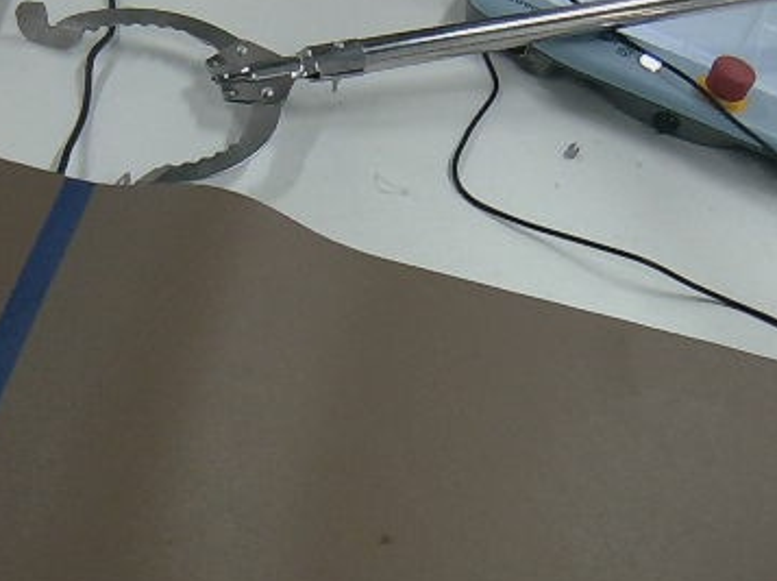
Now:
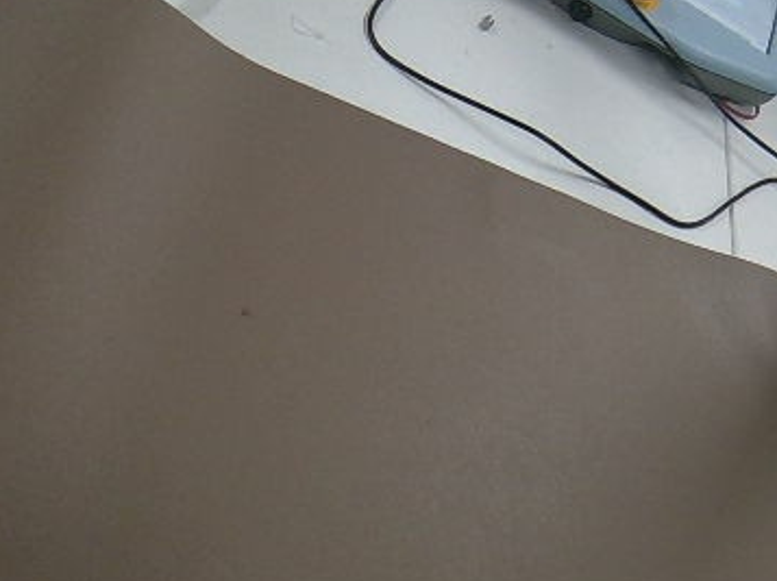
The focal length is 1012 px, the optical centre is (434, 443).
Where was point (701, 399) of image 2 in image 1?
out of view
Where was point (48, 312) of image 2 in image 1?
[175, 575]
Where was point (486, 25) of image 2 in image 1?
[572, 152]
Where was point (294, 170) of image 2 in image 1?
[416, 365]
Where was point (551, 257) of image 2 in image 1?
[705, 417]
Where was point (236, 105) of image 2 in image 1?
[345, 302]
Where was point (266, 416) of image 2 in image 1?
out of view
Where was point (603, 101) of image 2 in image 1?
[705, 212]
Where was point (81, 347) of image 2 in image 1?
out of view
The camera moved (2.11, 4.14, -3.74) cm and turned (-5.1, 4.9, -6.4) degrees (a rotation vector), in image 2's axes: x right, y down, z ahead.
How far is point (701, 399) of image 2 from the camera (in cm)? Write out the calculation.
In image 1: out of view, so can't triangulate
Depth by eye ≈ 39.8 cm
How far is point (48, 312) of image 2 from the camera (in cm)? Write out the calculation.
In image 1: (175, 575)
Lens distortion: small
Without the rotation = (175, 575) rotated by (5.1, -4.9, 6.4) degrees = (74, 452)
Disparity in y = 452 - 312 = 140 px
Pixels from centre = 452 - 443 = 9 px
Depth = (focal length * move down - pixels from centre * move ahead) / disparity = (1012 * 4.14 - 9 * (-3.74)) / 140 = (4189.68 - (-33.66)) / 140 = 4223.34 / 140 = 30.2 cm
